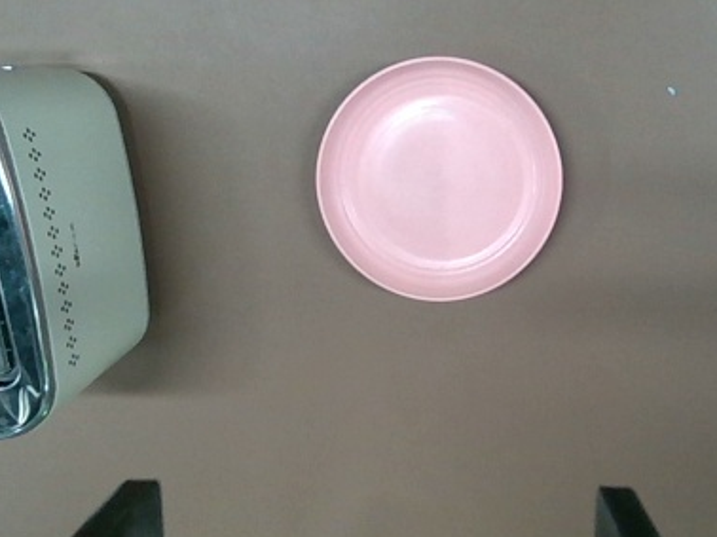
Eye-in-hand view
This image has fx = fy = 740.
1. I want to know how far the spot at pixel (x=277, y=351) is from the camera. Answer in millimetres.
672
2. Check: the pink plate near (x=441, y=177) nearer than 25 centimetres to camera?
no
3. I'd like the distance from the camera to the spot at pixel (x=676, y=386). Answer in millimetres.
622
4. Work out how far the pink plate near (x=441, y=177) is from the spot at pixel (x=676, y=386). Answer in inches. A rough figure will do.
11
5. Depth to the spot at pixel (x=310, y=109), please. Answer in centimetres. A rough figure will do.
61
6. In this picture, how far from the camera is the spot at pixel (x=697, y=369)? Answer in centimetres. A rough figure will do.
62
